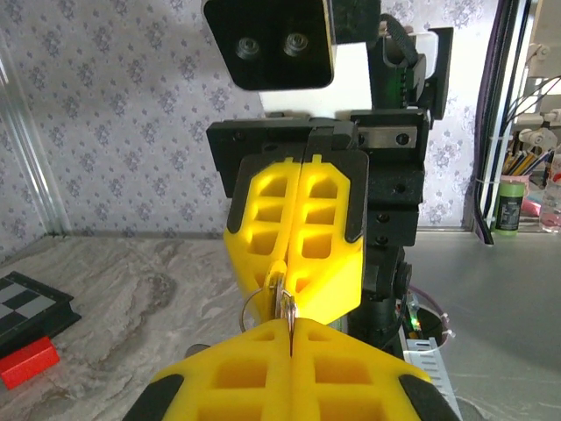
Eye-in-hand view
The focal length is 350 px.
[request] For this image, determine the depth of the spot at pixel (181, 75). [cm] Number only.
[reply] 71
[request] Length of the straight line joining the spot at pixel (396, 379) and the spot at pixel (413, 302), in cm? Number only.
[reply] 51
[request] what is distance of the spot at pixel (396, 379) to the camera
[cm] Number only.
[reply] 6
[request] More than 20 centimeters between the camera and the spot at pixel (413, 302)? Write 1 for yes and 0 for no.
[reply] 1
